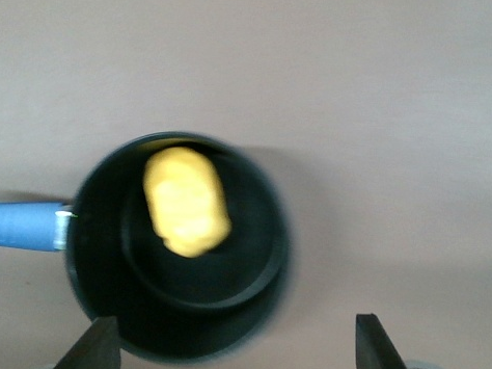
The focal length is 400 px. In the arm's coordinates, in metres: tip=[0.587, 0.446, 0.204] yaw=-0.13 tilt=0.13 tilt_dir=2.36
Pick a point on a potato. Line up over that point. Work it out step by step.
Potato: pixel (186, 201)
Going straight down, the gripper lands at: (272, 235)
Offset right in the picture ≈ -0.068 m
Offset up in the picture ≈ 0.032 m
Picture right, in the arm's axes = (cos(yaw), sin(yaw)) = (cos(-0.13), sin(-0.13)) = (0.992, -0.130)
Picture up, in the arm's axes = (-sin(yaw), cos(yaw)) = (0.130, 0.992)
Move = offset right * picture right + offset up * picture up = -0.068 * (0.992, -0.130) + 0.032 * (0.130, 0.992) = (-0.063, 0.041) m
Target = tip + move = (0.587, 0.446) + (-0.063, 0.041) = (0.524, 0.487) m
Length of the move = sqrt((-0.063)^2 + 0.041^2) = 0.075 m
Lined up already (within 0.02 m)? 0.075 >= 0.02, so no
